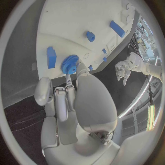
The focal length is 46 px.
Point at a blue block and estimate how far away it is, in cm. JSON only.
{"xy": [51, 56], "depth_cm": 5.4}
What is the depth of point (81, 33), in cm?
6.8
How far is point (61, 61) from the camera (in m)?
0.110
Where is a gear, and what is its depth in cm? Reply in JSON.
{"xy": [70, 64], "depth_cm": 11.5}
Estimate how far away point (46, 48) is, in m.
0.060
